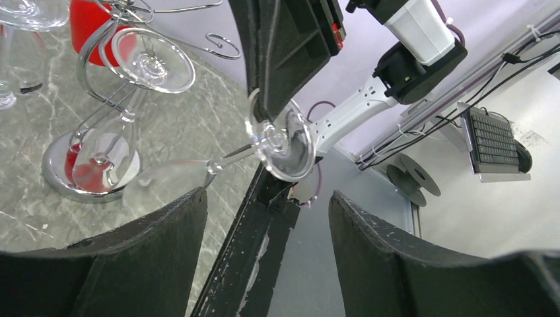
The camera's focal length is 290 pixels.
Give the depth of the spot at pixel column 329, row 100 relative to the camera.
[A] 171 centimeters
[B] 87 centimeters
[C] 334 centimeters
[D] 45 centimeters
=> B
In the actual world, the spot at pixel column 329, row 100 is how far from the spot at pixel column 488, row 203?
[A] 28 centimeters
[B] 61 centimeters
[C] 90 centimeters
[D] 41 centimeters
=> C
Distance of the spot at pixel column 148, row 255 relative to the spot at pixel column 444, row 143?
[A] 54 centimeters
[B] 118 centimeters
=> B
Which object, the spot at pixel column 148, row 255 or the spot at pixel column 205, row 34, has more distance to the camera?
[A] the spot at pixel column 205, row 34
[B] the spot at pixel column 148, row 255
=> A
